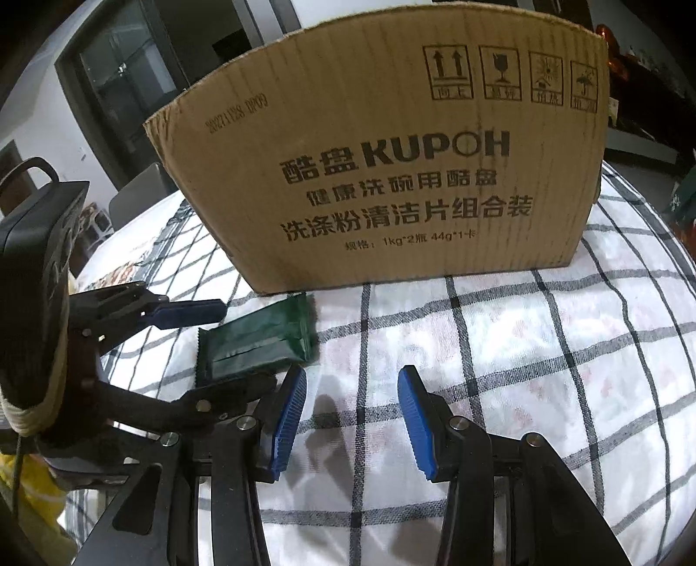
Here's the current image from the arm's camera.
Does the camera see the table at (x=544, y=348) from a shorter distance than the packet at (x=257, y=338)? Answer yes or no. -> Yes.
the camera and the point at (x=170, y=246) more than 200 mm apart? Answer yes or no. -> Yes.
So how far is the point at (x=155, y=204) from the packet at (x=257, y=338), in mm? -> Around 755 mm.
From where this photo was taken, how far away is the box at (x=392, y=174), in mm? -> Around 109 mm.
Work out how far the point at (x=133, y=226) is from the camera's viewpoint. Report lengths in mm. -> Around 572 mm.
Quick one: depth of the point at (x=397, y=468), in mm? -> Around 107 mm.
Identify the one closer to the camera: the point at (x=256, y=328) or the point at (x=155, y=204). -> The point at (x=256, y=328).
